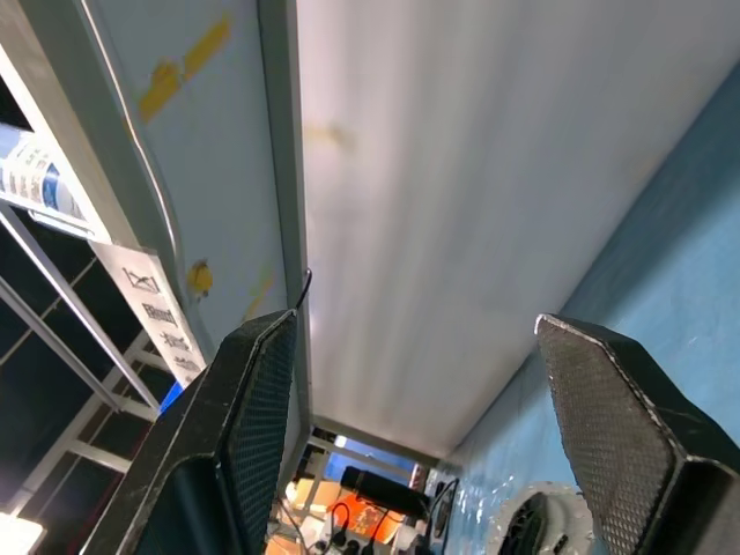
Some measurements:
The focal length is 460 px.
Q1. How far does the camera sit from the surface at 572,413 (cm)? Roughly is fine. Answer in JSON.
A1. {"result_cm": 9}

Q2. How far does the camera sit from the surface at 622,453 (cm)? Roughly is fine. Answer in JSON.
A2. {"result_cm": 7}

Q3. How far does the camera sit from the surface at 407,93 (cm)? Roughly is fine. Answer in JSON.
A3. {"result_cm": 57}

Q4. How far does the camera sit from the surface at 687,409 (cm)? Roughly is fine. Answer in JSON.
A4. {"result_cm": 6}

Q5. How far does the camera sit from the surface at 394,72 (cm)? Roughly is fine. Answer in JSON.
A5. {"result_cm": 55}

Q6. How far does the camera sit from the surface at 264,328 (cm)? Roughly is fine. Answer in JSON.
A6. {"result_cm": 9}

